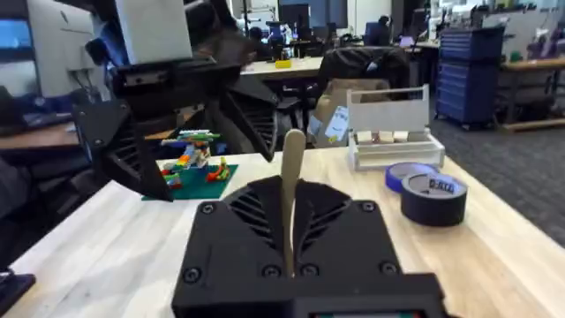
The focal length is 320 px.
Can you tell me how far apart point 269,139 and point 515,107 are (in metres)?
4.268

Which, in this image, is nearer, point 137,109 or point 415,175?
point 137,109

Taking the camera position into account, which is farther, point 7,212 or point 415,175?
point 7,212

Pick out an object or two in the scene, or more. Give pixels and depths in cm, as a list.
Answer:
- white wooden caddy (387, 132): 71.6 cm

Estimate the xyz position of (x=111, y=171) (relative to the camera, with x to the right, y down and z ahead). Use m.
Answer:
(-0.130, 0.013, 0.240)

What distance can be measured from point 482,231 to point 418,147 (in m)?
0.258

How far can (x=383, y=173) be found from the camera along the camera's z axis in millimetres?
665

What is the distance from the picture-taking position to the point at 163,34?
0.299m

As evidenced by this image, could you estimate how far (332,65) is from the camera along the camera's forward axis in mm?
1753

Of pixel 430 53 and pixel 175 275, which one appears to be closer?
pixel 175 275

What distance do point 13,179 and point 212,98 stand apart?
2.881m

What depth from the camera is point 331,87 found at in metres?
1.723

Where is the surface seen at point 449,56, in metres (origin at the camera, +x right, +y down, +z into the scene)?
(1.788, -1.066, 3.523)

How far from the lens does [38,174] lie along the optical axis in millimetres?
2275

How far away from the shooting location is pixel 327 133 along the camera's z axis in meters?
1.589

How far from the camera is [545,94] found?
3.690 m

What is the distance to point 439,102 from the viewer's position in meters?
3.871
